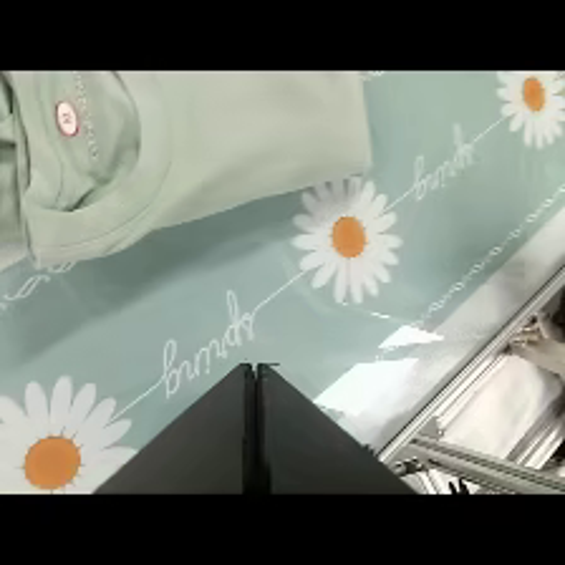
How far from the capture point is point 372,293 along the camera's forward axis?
56.3 cm

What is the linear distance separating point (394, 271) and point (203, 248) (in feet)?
0.65

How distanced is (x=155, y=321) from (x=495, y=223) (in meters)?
0.39

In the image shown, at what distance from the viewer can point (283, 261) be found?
1.696 feet

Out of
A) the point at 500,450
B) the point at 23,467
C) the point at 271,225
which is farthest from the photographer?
the point at 500,450

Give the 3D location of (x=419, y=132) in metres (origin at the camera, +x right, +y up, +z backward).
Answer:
(0.155, 0.158, -0.599)

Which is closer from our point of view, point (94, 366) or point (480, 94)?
point (94, 366)

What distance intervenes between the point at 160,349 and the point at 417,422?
26.5cm

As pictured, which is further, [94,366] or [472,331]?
[472,331]

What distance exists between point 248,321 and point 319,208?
12.2cm

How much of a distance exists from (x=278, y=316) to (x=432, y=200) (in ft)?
0.69

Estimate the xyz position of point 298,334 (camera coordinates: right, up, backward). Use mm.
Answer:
(31, -36, -523)

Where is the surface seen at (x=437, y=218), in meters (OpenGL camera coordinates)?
(0.175, 0.074, -0.606)

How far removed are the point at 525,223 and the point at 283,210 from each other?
313mm

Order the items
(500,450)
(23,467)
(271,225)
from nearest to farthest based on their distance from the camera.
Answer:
(23,467)
(271,225)
(500,450)

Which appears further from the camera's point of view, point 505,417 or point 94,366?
point 505,417

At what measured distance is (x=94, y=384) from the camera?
43.7 centimetres

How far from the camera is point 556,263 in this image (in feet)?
2.28

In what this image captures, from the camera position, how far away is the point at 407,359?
582mm

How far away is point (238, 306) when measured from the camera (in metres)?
0.49

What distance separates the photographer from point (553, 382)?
27.00 inches

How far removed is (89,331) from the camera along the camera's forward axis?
436mm

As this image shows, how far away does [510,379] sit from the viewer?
649 mm
